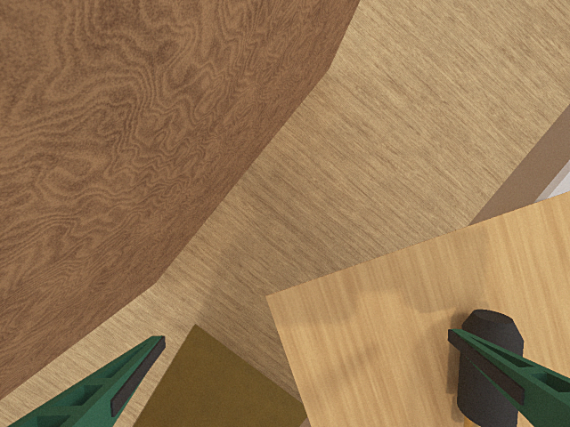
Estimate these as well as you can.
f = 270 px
depth of the plug located at (474, 385)
(Unit: mm) Answer in JSON.
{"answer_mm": 107}
camera to pixel (337, 402) distance pls
(Unit: mm) Answer in JSON.
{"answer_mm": 120}
From where this photo was taken, how far away is pixel (75, 223) in mm? Answer in JSON.
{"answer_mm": 262}
Depth estimate for pixel (209, 35), please. (Unit: mm) Answer in JSON.
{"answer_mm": 236}
